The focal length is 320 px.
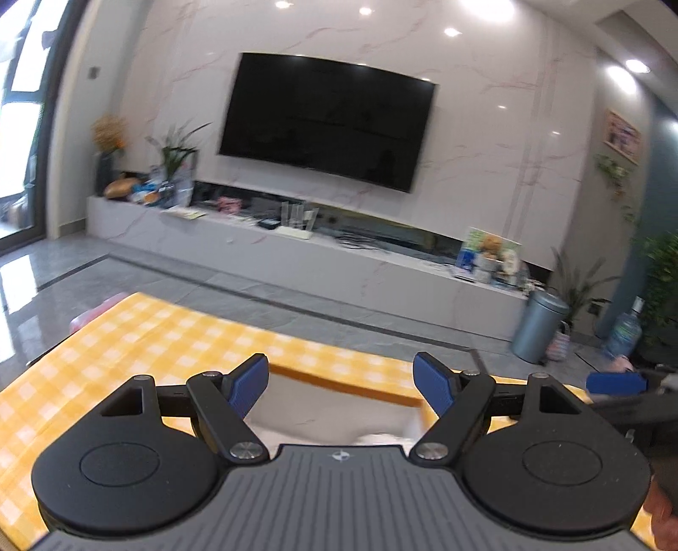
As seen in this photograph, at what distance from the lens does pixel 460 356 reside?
149.6 centimetres

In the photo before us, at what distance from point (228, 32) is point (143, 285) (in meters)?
1.657

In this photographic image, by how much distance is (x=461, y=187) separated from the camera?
172.2cm

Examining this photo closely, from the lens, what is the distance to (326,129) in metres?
1.596

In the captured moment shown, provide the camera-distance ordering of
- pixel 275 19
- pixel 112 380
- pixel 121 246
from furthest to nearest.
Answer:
pixel 121 246, pixel 275 19, pixel 112 380

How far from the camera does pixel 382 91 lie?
4.888 ft

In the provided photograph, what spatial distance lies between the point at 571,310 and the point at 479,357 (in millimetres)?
871

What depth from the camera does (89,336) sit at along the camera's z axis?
1.414ft

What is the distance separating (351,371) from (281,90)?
1606 mm

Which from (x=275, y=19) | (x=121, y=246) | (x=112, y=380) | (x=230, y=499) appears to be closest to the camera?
(x=230, y=499)

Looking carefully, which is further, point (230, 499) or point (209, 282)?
point (209, 282)

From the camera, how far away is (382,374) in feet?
1.905

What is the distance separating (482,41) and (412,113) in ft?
2.464

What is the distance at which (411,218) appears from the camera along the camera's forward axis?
182.2 centimetres

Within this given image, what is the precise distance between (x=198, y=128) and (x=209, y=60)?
0.479 meters

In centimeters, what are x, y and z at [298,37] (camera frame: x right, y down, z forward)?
(-25.6, -146.8, 147.7)

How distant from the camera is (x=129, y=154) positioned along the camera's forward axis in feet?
5.902

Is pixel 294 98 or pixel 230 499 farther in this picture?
pixel 294 98

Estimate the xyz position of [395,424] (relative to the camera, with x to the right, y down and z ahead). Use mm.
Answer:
(68, 181, 369)

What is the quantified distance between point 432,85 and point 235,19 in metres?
1.338

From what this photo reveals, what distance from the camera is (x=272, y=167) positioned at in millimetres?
1778

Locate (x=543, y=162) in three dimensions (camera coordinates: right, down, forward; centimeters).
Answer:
(127.2, -74.7, 159.6)
